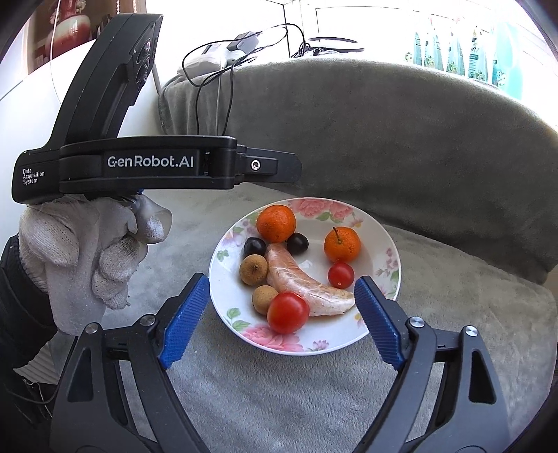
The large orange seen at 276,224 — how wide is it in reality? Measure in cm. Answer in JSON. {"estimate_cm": 4.1}
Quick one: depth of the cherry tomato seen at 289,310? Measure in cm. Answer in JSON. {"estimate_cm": 14.3}
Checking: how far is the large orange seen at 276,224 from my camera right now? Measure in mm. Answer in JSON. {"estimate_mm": 212}
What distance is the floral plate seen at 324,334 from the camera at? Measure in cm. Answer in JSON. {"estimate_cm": 14.5}
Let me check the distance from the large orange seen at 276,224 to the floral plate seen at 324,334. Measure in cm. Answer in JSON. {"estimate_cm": 11.3}
